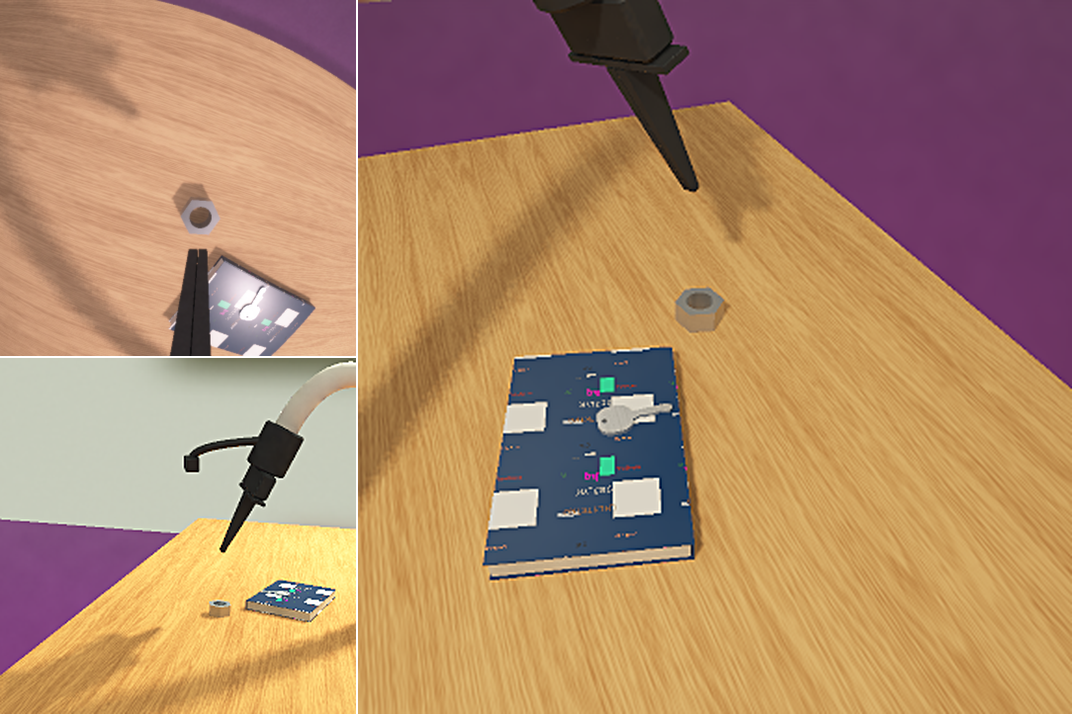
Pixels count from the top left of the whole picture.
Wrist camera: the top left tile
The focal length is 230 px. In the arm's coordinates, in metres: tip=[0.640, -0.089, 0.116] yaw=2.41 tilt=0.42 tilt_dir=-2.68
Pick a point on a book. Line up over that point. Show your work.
Book: pixel (266, 323)
Where the gripper would land: (188, 214)
Error right in the image ≈ 0.107 m
Error up in the image ≈ -0.177 m
Image right, in the arm's axes = (cos(yaw), sin(yaw)) = (cos(2.41), sin(2.41)) = (-0.744, 0.668)
Image up, in the arm's axes = (-sin(yaw), cos(yaw)) = (-0.668, -0.744)
Move = error right × image right + error up × image up = 0.107 × (-0.744, 0.668) + (-0.177) × (-0.668, -0.744) = (0.039, 0.203) m
Target = tip + move = (0.640, -0.089) + (0.039, 0.203) = (0.679, 0.114) m
Length of the move = √(0.039² + 0.203²) = 0.207 m
Lined up already (within 0.02 m)? 0.207 ≥ 0.02, so no
